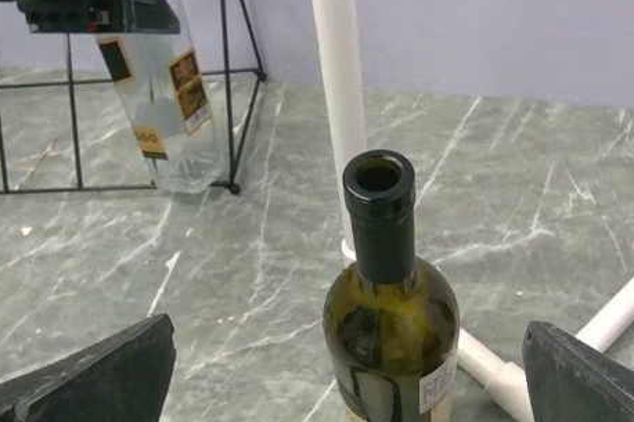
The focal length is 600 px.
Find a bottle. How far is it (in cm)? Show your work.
Pixel: (392, 309)
Opposite edges: (324, 332), (454, 299)
Size in the image = sqrt((454 - 324)^2 + (332 - 299)^2) = 134 px
Actual size: about 7.0 cm
Distance from the camera = focal length * actual size / size in the image = 600 * 7.0 / 134 = 31.3 cm
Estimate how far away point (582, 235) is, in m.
0.58
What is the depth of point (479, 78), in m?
0.69
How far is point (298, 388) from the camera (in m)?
0.50
